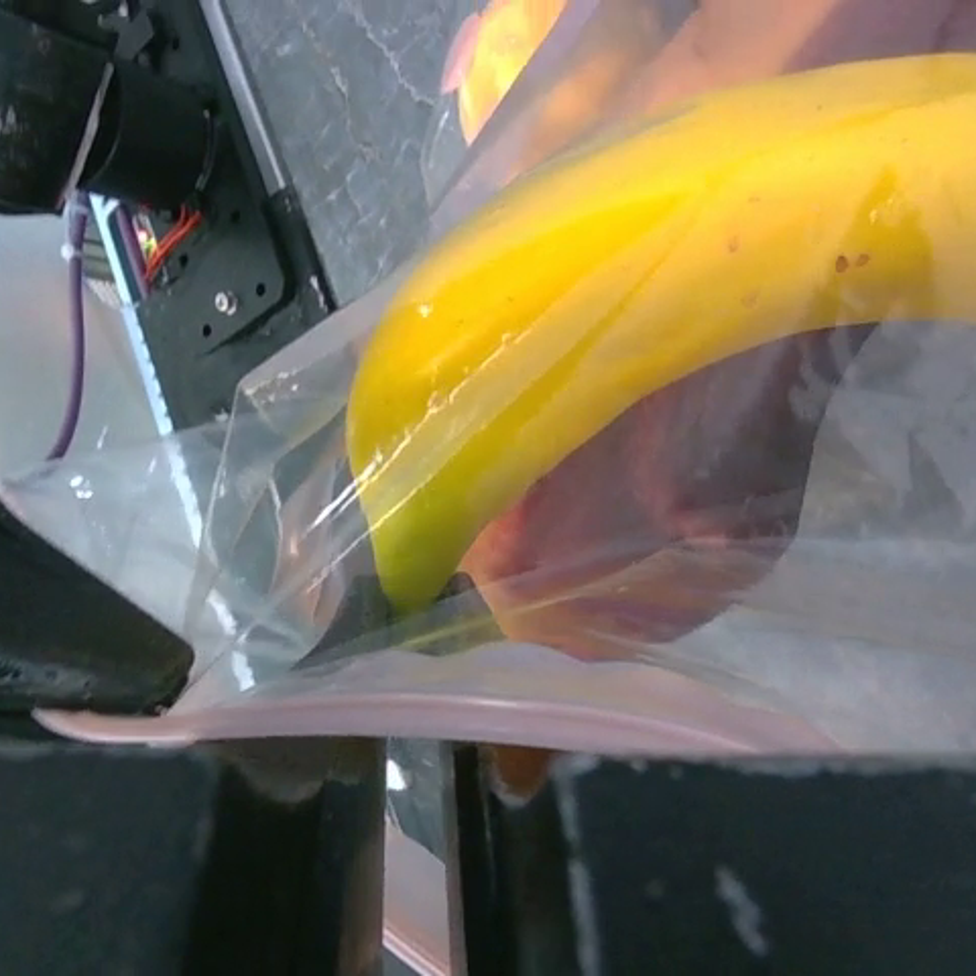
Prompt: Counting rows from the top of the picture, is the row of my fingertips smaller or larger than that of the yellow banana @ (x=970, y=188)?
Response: larger

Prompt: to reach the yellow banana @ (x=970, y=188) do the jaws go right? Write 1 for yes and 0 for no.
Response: 1

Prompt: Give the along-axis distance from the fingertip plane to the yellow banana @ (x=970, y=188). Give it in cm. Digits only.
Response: 0.9

